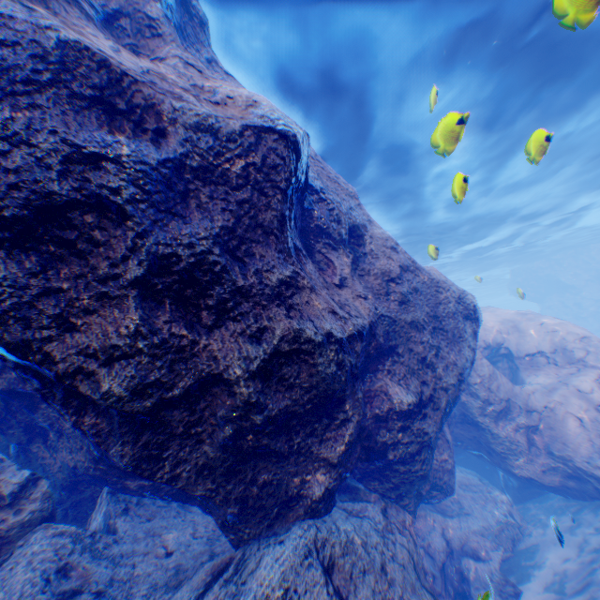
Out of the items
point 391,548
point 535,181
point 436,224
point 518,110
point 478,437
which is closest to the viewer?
point 391,548

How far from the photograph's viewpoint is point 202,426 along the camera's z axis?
10.3ft

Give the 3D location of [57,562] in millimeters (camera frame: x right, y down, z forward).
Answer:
(-2785, 3022, 3447)

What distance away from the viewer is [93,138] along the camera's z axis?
2.62m

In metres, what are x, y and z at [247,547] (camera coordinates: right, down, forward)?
(-0.63, 2.95, 3.59)

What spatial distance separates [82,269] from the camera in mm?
2590

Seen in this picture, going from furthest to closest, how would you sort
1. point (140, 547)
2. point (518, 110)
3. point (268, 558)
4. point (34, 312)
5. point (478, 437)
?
point (518, 110) > point (478, 437) > point (140, 547) > point (268, 558) > point (34, 312)

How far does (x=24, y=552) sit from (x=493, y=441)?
969 cm

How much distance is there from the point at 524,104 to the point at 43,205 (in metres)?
13.1

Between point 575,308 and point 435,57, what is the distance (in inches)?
1265

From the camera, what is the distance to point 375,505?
5.30 m

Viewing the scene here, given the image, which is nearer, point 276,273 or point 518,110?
point 276,273

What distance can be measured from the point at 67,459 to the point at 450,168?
49.3 ft

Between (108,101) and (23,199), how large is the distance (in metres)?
1.25

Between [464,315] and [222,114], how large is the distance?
615cm

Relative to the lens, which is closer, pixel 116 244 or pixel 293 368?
pixel 116 244

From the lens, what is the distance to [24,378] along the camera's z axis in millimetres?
2748

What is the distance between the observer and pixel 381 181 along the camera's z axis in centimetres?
1273

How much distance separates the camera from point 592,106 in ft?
34.0

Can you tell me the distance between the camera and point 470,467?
36.5 ft

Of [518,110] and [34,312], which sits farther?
[518,110]

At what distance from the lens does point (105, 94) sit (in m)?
2.80

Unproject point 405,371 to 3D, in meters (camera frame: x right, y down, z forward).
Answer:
(1.90, 1.29, 5.41)
